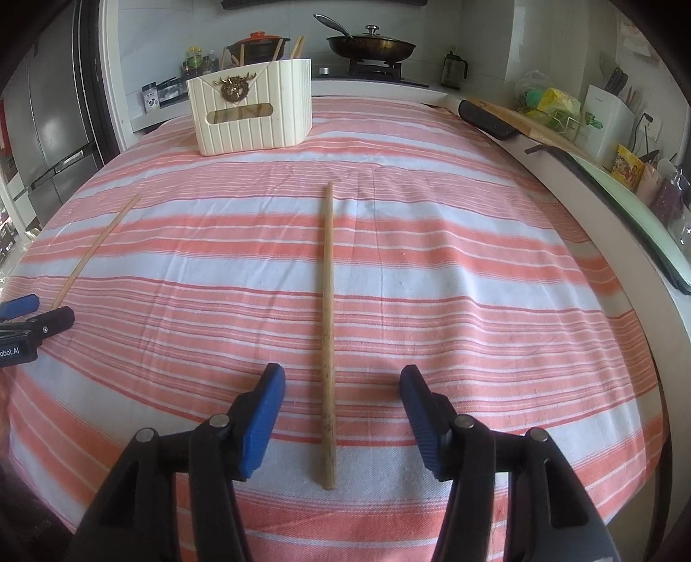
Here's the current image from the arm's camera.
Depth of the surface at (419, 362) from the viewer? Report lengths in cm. The z-distance from the camera to the surface at (419, 362) is 12.8 cm.
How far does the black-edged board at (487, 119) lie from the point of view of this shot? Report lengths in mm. The depth of the black-edged board at (487, 119) is 382 mm.
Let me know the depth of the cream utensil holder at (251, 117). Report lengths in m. In this image, the depth of the cream utensil holder at (251, 117) is roughly 0.268 m.
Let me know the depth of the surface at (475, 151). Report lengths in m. The surface at (475, 151) sits 0.345 m from the camera.
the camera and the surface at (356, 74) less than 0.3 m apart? No.
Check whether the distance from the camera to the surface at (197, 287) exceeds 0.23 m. No.
